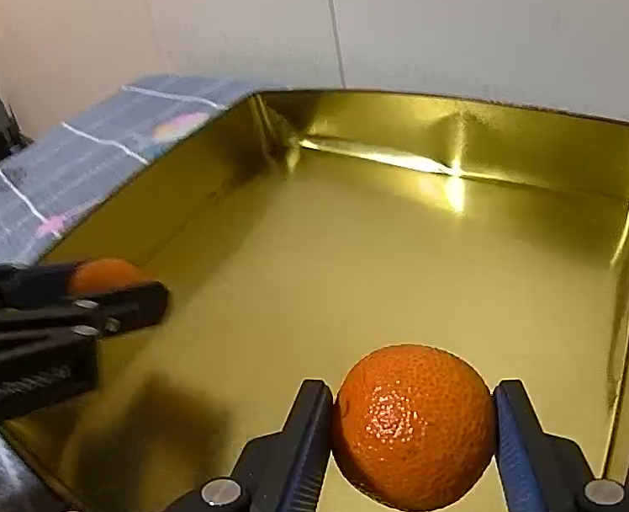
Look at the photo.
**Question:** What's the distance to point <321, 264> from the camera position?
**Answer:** From the lens, point <321, 264> is about 27.7cm away.

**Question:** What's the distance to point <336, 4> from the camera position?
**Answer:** From the lens, point <336, 4> is about 45.7cm away.

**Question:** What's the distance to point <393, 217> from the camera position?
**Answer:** From the lens, point <393, 217> is about 29.4cm away.

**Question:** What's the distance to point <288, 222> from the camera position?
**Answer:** From the lens, point <288, 222> is about 31.2cm away.

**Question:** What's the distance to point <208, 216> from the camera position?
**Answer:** From the lens, point <208, 216> is about 33.7cm away.

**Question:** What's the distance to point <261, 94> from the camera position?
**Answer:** From the lens, point <261, 94> is about 35.5cm away.

